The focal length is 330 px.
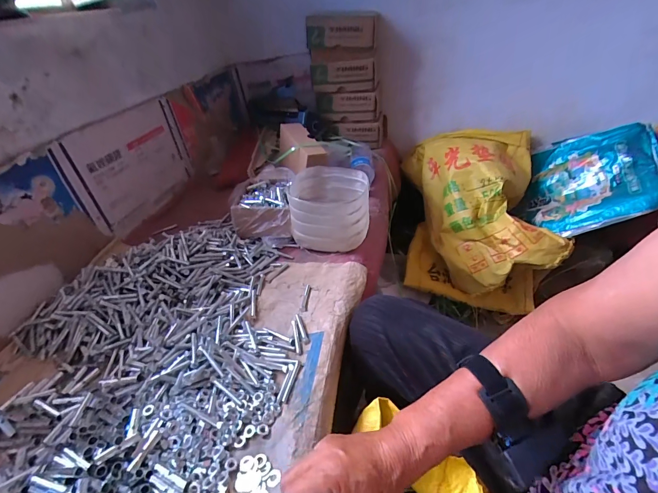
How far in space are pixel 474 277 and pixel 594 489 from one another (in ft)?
2.294

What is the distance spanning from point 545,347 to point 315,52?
33.04 inches

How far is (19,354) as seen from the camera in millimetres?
512

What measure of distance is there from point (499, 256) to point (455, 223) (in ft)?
0.470

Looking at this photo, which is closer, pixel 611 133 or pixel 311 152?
pixel 311 152

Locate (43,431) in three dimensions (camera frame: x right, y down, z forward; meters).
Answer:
(-0.359, 0.233, 0.420)

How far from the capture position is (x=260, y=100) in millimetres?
1014

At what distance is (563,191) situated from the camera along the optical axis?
3.096 feet

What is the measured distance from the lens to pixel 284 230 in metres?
0.670

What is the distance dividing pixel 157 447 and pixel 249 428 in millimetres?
102

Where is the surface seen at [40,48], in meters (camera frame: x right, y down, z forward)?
(-0.494, -0.341, 0.572)

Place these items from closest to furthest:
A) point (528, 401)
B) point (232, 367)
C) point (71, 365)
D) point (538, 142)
point (528, 401) → point (232, 367) → point (71, 365) → point (538, 142)

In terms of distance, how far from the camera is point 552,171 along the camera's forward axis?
976mm

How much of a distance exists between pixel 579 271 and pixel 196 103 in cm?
123.1

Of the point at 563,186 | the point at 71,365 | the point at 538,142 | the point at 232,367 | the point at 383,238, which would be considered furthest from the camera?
the point at 538,142

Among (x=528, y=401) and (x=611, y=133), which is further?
(x=611, y=133)

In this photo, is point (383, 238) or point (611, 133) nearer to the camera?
point (383, 238)

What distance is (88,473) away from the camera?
1.112 ft

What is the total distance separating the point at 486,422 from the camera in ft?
1.028

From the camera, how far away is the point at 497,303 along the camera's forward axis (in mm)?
956

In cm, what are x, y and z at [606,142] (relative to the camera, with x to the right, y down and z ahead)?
(74.3, -27.8, 89.4)

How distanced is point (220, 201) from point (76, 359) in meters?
0.441

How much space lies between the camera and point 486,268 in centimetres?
90.3
